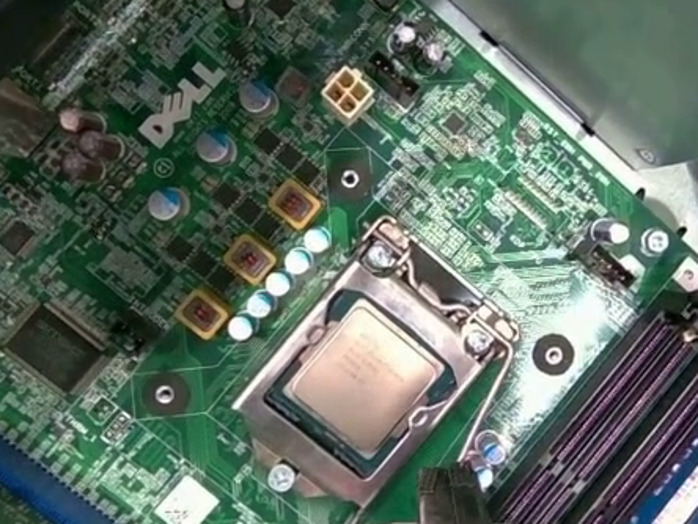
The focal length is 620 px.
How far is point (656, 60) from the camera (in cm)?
13.1
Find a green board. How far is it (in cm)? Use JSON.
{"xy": [470, 169], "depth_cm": 17.3}
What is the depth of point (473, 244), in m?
0.174
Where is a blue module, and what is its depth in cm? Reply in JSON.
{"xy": [673, 523], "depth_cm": 15.9}
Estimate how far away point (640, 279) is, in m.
0.179
